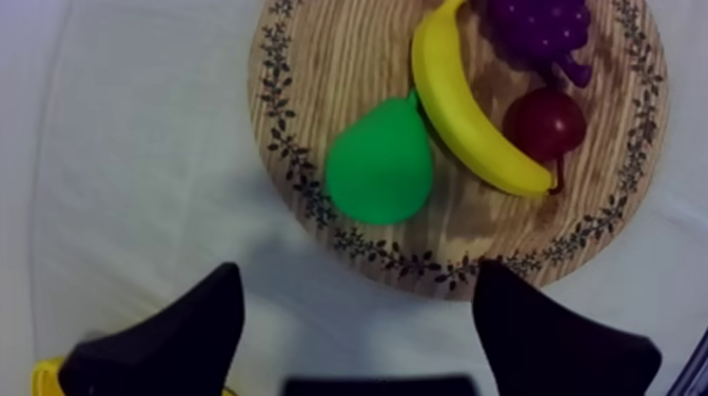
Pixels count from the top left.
Width across the pear at (x=379, y=169), please. (in mm)
Answer: Around 70 mm across.
Compute the depth of the board at (x=316, y=63) in camera coordinates. (in mm)
Answer: That's 287 mm.
